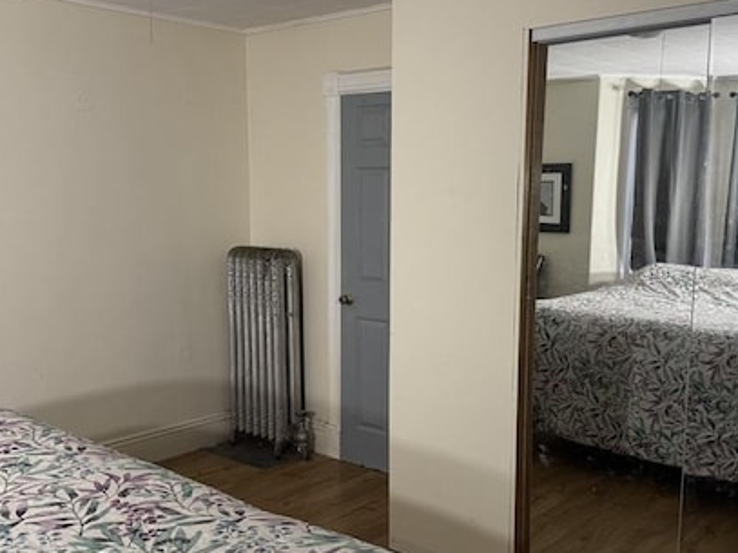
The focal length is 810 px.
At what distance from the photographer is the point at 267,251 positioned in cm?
451

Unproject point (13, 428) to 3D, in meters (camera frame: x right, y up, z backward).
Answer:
(-1.09, -0.47, -2.50)

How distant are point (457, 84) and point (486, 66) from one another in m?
0.13

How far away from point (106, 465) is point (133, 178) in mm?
2276

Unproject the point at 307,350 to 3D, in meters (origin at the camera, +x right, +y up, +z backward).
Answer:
(-0.35, -0.43, -4.63)

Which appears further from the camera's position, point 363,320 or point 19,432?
point 363,320

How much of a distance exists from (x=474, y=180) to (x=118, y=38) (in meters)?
2.17

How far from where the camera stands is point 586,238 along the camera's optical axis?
273 cm

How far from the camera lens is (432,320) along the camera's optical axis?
3.06 meters

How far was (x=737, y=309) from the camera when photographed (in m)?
2.41

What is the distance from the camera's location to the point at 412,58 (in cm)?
303

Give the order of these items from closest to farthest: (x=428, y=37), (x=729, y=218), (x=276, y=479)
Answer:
1. (x=729, y=218)
2. (x=428, y=37)
3. (x=276, y=479)

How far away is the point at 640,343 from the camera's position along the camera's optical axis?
2688 millimetres

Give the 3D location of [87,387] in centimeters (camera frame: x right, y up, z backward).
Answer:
(-141, -56, -408)

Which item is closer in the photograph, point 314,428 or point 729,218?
point 729,218

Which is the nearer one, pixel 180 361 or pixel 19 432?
pixel 19 432

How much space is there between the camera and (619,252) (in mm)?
2658

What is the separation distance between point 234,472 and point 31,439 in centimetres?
196

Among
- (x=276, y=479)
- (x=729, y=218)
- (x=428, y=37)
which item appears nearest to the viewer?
(x=729, y=218)

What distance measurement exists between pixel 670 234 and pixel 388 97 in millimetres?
1920

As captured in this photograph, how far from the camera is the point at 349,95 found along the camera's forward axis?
422 cm

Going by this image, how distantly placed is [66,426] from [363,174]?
6.40 ft

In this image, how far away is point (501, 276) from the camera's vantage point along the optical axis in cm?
284
